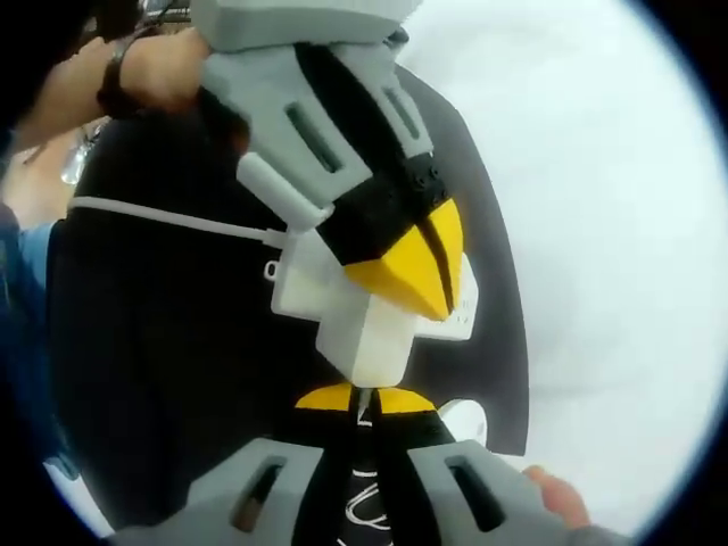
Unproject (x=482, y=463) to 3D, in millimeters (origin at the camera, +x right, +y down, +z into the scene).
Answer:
(34, 55, 48)

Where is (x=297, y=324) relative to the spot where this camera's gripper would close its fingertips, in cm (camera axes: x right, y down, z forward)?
(-5.8, -2.2, 2.8)

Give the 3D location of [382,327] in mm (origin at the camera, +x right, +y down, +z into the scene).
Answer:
(7, 23, 104)

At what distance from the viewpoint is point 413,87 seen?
0.43m

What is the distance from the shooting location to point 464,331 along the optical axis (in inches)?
8.75

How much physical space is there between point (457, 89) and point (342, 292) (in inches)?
31.68

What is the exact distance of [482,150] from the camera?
519 millimetres

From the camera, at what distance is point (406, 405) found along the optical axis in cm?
9.2

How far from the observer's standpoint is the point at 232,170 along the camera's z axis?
15.1 cm

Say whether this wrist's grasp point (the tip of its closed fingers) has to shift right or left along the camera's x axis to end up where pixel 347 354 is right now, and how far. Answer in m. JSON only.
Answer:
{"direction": "left", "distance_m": 0.020}

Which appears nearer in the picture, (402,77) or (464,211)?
(464,211)

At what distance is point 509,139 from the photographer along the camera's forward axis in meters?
0.45

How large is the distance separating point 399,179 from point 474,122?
0.66m

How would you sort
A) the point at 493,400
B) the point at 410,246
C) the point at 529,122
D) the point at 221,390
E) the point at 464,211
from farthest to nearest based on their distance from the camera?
the point at 529,122
the point at 464,211
the point at 493,400
the point at 221,390
the point at 410,246

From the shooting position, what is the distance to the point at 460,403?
21.7 cm

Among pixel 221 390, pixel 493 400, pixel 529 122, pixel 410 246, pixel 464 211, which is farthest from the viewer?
pixel 529 122

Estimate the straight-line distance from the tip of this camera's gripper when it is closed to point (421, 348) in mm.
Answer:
101

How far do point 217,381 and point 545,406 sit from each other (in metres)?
0.57

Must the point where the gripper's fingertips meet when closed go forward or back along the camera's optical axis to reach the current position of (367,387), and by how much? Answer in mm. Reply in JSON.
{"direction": "back", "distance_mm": 27}

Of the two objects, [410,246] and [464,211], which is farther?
[464,211]

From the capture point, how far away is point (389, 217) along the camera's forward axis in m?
0.09

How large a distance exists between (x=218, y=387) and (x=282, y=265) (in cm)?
8.7

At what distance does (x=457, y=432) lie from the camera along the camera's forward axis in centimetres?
20.3

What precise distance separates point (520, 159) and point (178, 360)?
0.66 metres

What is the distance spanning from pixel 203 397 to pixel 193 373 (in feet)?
0.05

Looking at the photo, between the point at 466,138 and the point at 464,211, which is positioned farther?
the point at 466,138

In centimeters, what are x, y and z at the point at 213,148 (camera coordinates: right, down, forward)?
(-12.1, -10.0, 14.2)
